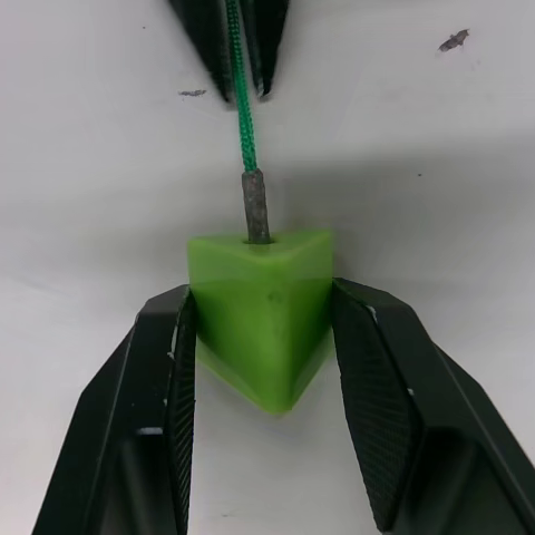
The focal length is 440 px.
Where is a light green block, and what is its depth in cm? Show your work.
Position in the image: (260, 307)
Opposite edges: (260, 245), (269, 411)
Size in pixels = sqrt((269 - 260)^2 + (411 - 245)^2) = 166 px
Physical size ≈ 3.2 cm
Depth = focal length * physical size / size in pixels = 440 * 3.2 / 166 = 8.5 cm
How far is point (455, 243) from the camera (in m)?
0.093
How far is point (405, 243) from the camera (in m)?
0.094
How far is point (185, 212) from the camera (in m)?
0.101
